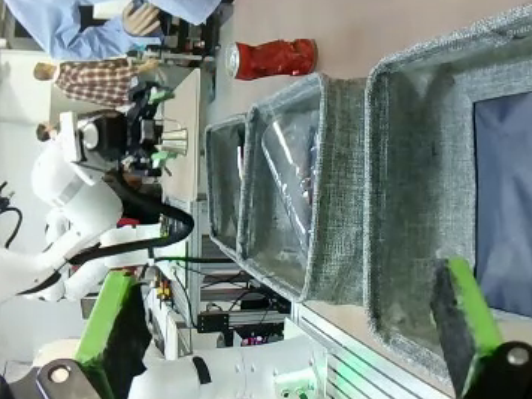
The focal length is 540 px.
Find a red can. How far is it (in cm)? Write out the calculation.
Location: (280, 56)
Edges: (226, 63), (315, 55)
Span in the image = √((315 - 226)² + (63 - 55)²) = 89 px
Real span ≈ 12.6 cm
Distance = focal length × real span / span in the image = 540 × 12.6 / 89 = 76.4 cm
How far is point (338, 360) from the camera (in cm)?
92.4
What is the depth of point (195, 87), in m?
2.55
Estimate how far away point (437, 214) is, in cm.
43.2
